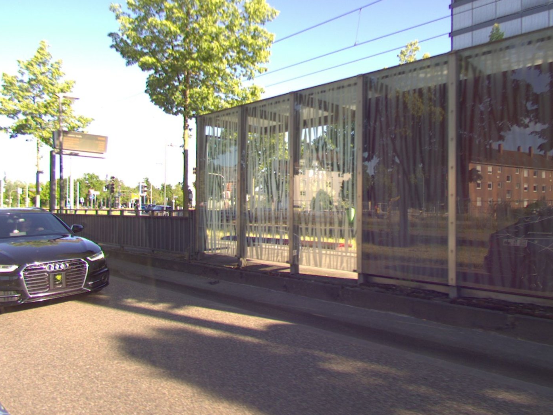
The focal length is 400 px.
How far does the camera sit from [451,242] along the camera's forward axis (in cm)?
433

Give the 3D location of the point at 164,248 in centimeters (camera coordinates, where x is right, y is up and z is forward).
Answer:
(-234, -82, 841)

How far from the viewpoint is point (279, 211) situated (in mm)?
6329

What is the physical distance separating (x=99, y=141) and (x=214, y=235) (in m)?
9.13

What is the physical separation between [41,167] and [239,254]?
463 inches

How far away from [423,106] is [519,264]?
2.01m

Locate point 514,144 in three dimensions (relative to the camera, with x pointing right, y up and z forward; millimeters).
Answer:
(2461, 629, 3969)

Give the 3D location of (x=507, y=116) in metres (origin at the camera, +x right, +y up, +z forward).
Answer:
(2.42, 0.92, 4.01)

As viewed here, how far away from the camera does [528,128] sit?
3.88 m

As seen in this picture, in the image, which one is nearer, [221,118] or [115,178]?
[221,118]

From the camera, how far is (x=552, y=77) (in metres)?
3.77

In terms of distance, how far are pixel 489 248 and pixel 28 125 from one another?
16.0 meters

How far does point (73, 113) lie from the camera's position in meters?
17.4

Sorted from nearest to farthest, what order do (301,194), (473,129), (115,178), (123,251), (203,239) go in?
(473,129) → (301,194) → (203,239) → (123,251) → (115,178)

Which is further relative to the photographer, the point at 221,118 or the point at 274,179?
the point at 221,118

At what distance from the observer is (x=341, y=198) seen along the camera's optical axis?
5.34 m

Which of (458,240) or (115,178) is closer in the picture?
(458,240)

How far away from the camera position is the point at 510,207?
3997 mm

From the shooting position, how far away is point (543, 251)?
3818 millimetres

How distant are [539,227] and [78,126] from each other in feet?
54.8

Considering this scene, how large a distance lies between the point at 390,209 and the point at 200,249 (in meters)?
3.94

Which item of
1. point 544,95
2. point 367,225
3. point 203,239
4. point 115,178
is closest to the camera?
point 544,95

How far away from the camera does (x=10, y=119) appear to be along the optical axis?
15701 mm
